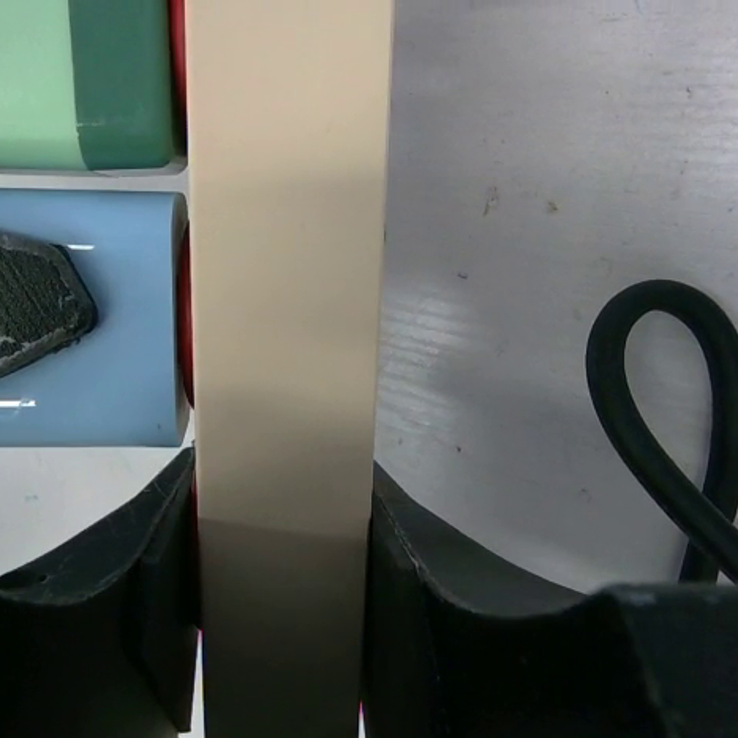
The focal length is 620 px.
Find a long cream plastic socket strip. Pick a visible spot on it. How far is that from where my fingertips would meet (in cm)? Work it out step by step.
Where the fingertips would meet: pixel (277, 464), depth ≈ 14.9 cm
Long cream plastic socket strip: pixel (289, 75), depth ≈ 8.9 cm
Forward = object depth − fingertip depth = 8.9 − 14.9 = -6.0 cm
Right of the fingertips ≈ 0.2 cm
Down from the fingertips ≈ -6.3 cm
Straight-line distance = √(forward² + right² + down²) = √((-6.0)² + 0.2² + (-6.3)²) = 8.7 cm
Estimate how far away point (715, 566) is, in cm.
13.9
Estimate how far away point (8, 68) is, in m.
0.094
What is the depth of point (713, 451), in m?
0.133
